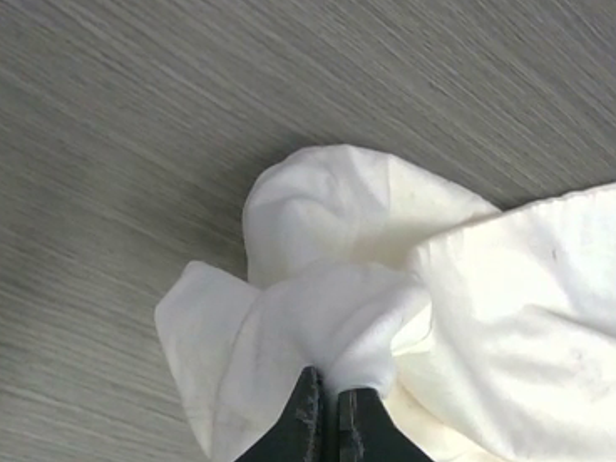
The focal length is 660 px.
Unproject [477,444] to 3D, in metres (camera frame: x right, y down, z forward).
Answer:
(0.090, 0.112, 0.333)

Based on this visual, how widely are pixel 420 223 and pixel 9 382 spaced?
0.203 m

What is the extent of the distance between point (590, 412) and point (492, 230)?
13.2 centimetres

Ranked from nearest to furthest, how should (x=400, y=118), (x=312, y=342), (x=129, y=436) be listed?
(x=312, y=342), (x=129, y=436), (x=400, y=118)

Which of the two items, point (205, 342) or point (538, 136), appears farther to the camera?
point (538, 136)

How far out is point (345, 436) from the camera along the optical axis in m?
0.099

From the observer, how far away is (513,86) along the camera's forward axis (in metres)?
0.367

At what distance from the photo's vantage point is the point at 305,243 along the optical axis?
0.295 meters

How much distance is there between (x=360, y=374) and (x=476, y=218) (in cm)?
23.8

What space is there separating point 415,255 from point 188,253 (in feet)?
0.365

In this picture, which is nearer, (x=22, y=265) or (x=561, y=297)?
(x=22, y=265)

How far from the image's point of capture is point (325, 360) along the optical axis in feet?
0.461

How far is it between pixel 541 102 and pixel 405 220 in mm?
116

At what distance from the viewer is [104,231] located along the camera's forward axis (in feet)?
0.935

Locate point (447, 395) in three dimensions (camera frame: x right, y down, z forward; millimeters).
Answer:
(71, 83, 322)

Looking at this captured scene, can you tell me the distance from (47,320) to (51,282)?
0.64 inches

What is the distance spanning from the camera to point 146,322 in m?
0.294

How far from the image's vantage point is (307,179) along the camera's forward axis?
30.7 centimetres

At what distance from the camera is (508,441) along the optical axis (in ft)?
1.109

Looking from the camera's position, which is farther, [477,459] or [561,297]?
[561,297]

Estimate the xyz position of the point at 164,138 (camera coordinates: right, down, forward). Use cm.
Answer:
(-6.1, -3.9, 29.3)

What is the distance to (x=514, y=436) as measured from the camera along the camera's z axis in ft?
1.126

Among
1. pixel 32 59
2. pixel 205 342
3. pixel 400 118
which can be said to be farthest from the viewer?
pixel 400 118
